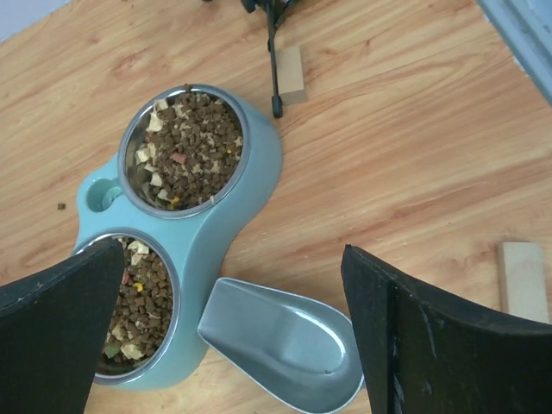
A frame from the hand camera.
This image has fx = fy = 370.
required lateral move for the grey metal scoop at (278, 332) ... right
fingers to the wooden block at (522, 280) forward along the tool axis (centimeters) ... 5.0
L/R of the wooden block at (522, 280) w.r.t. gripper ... right
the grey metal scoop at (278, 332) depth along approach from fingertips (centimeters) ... 4.0
